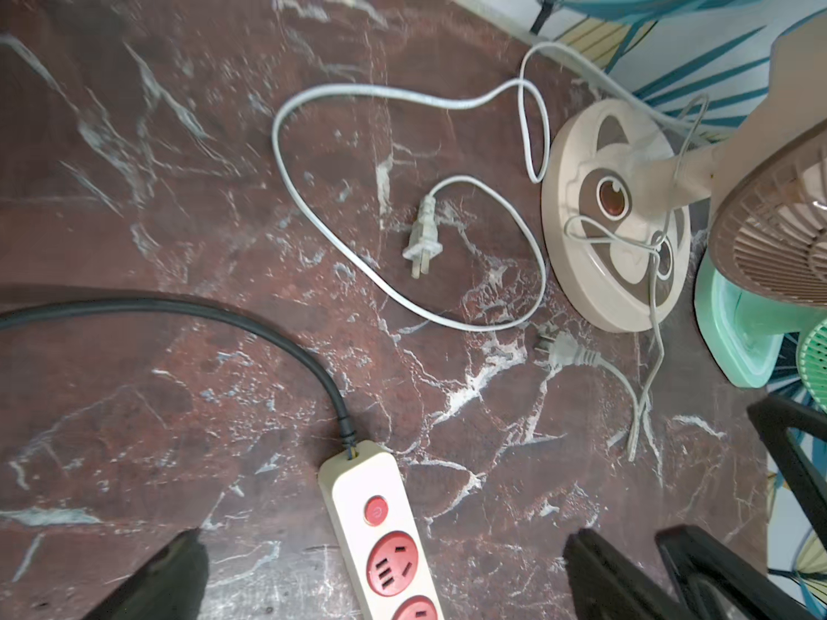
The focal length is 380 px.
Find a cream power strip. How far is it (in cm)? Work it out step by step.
Position in the image: (361, 483)
Opposite edges: (349, 574), (423, 550)
Apparent size = √((423 − 349)² + (574 − 550)²) = 78 px
True size ≈ 4.9 cm
Distance = focal length × true size ÷ apparent size = 380 × 4.9 ÷ 78 = 23.9 cm
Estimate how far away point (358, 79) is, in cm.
26.7
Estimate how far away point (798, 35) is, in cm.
24.2
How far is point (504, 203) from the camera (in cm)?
32.4
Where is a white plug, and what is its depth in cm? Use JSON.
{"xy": [425, 247], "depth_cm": 26.0}
